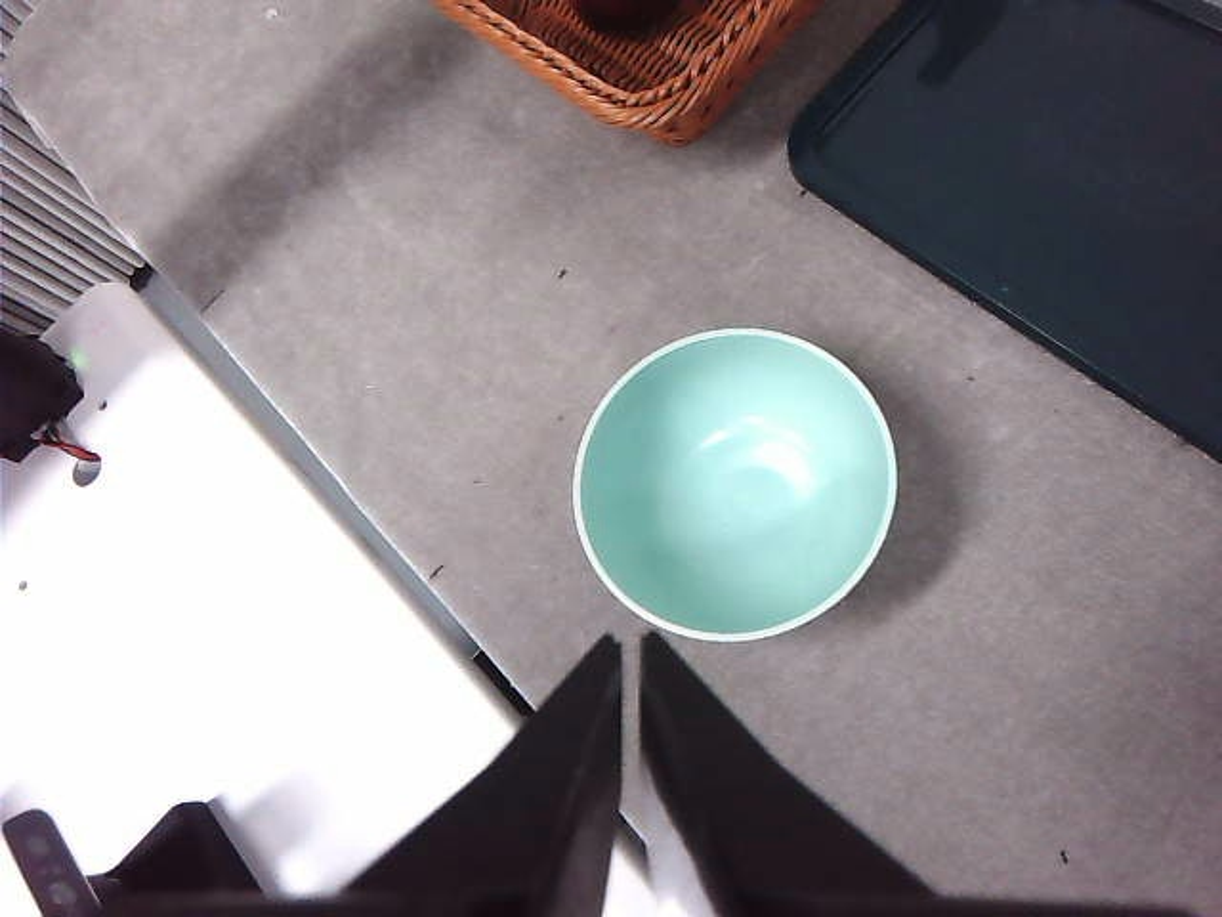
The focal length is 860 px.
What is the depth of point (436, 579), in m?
0.399
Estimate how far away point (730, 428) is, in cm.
37.2
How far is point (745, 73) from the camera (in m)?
0.418
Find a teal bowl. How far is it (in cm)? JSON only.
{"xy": [736, 472], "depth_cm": 37.2}
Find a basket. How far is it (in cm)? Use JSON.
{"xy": [711, 56], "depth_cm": 36.5}
